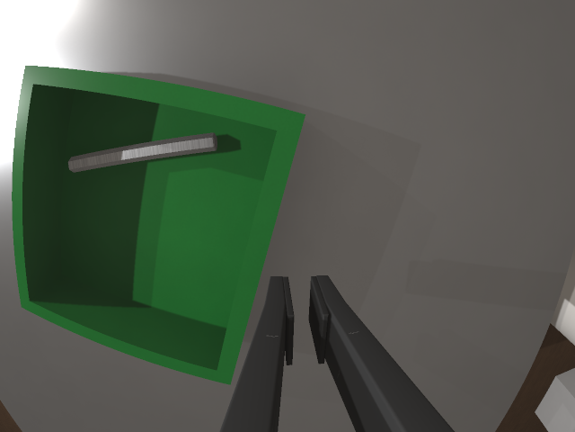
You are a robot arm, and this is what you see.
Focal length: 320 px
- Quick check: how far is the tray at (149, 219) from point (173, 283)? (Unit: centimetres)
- 3.7cm
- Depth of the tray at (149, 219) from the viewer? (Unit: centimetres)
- Its depth is about 14.9cm.
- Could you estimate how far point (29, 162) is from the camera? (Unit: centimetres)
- Estimated at 11.0cm.
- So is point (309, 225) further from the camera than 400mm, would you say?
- No.
